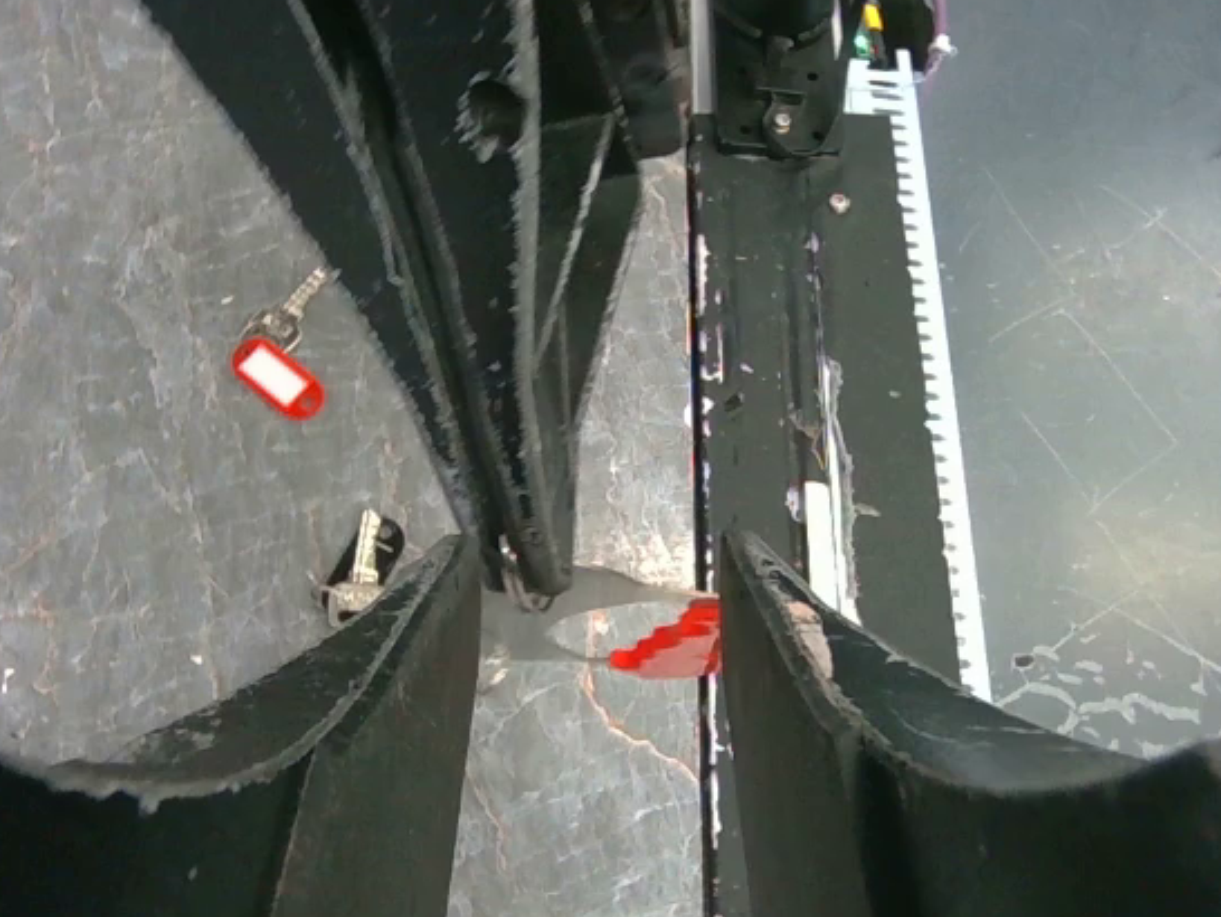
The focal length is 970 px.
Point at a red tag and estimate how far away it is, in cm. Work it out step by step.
Location: (267, 367)
Edges: (239, 346), (316, 411)
Apparent size = √((316 - 239)² + (411 - 346)²) = 101 px
Physical size ≈ 4.8 cm
Distance from the camera = focal length × physical size / apparent size = 970 × 4.8 / 101 = 46.1 cm
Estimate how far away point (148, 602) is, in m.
0.406
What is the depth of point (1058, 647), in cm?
43.7
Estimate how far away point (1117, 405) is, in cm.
48.6
